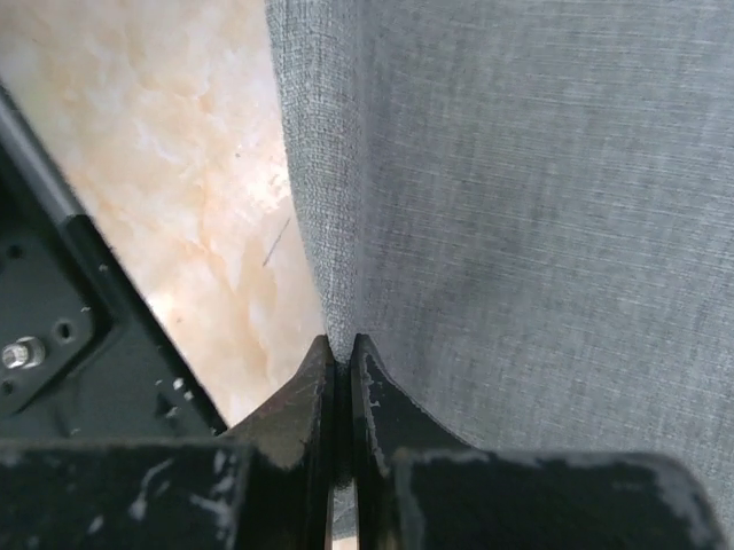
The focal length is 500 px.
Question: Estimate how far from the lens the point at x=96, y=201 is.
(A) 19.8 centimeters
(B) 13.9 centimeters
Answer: (A)

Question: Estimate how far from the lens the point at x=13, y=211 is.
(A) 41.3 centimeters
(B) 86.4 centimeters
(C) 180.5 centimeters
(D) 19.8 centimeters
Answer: (D)

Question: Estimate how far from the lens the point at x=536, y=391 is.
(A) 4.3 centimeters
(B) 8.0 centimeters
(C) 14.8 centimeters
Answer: (C)

